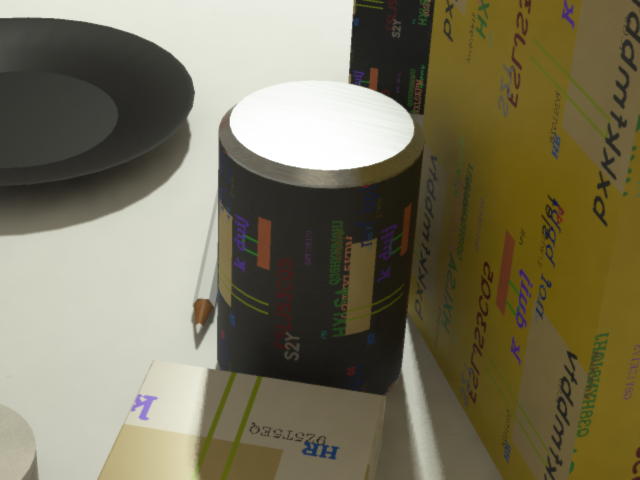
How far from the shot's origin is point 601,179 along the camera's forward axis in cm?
40.3

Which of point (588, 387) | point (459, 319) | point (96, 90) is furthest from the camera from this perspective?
point (96, 90)

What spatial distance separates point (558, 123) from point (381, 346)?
0.13 m

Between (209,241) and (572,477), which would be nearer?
(572,477)

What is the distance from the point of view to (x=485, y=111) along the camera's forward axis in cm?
48.1

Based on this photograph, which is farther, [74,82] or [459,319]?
[74,82]

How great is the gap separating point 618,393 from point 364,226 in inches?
4.14

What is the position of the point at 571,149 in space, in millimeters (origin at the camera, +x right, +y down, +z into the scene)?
(76, -27, 419)

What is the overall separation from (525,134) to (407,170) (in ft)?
0.16

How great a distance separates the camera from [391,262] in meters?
0.50

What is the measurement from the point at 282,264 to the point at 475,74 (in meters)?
0.10

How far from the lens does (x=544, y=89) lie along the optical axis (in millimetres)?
433

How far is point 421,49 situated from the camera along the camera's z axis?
718mm

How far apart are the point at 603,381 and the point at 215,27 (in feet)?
1.47

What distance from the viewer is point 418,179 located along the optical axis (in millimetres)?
497

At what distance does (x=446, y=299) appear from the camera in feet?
1.77

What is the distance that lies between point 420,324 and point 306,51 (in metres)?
0.27

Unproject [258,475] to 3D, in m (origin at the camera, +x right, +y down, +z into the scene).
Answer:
(-0.020, 0.078, 0.463)

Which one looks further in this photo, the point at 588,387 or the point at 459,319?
the point at 459,319

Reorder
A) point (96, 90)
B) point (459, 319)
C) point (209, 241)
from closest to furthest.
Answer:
point (459, 319)
point (209, 241)
point (96, 90)

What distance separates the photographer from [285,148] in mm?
480

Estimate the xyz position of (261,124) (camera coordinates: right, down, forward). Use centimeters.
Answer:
(-2.1, -4.1, 49.4)

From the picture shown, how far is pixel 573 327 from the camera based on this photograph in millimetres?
433
